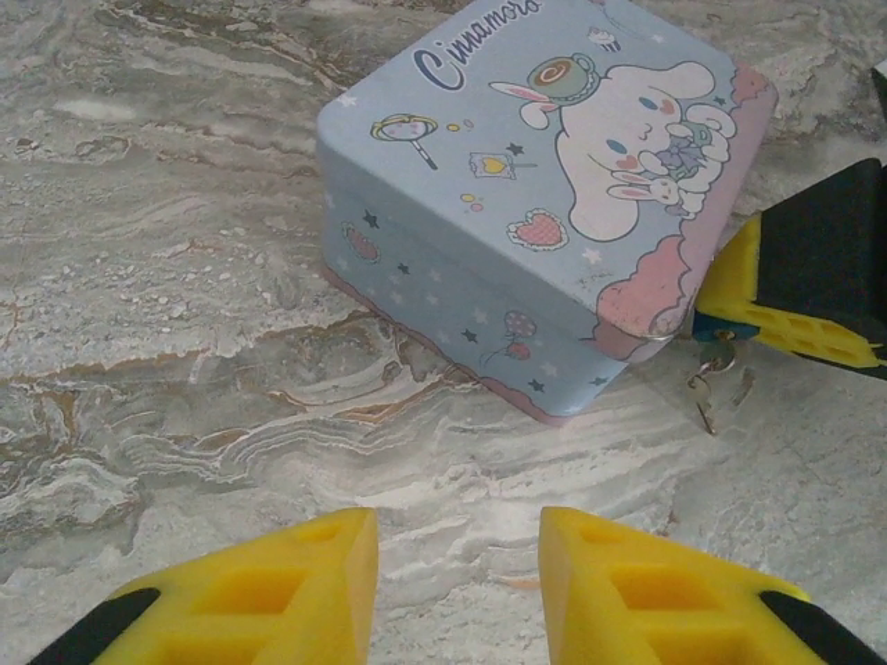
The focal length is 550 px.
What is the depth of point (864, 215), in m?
0.169
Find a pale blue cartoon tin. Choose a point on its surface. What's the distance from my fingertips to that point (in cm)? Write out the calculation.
Where the fingertips would meet: at (457, 537), depth ≈ 9.3 cm
Pale blue cartoon tin: at (534, 173), depth ≈ 17.5 cm
Forward = object depth - fingertip depth = 17.5 - 9.3 = 8.2 cm
Right of the fingertips ≈ 2.6 cm
Down from the fingertips ≈ -8.6 cm
Straight-line distance = √(forward² + right² + down²) = √(8.2² + 2.6² + (-8.6)²) = 12.2 cm
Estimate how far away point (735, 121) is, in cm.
21.5
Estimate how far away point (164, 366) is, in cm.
19.5
